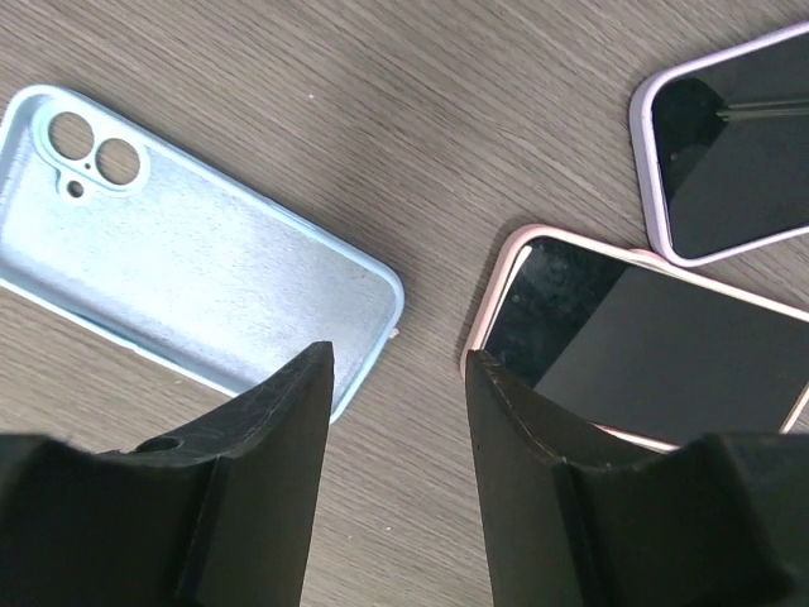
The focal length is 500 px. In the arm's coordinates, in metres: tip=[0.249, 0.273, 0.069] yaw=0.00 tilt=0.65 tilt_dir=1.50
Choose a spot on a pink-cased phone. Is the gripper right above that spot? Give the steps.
Pink-cased phone: at (641, 258)
Where the gripper would land: (392, 318)
Offset right in the image ≈ 0.097 m
Offset up in the image ≈ 0.025 m
Image right, in the arm's axes = (cos(yaw), sin(yaw)) = (cos(0.00), sin(0.00)) = (1.000, 0.000)
Image up, in the arm's axes = (-sin(yaw), cos(yaw)) = (0.000, 1.000)
Move = offset right × image right + offset up × image up = 0.097 × (1.000, 0.000) + 0.025 × (0.000, 1.000) = (0.097, 0.025) m
Goal = tip + move = (0.249, 0.273) + (0.097, 0.025) = (0.346, 0.298) m
Length of the move = √(0.097² + 0.025²) = 0.100 m
Lined up (within 0.02 m)? 0.100 ≥ 0.02, so no
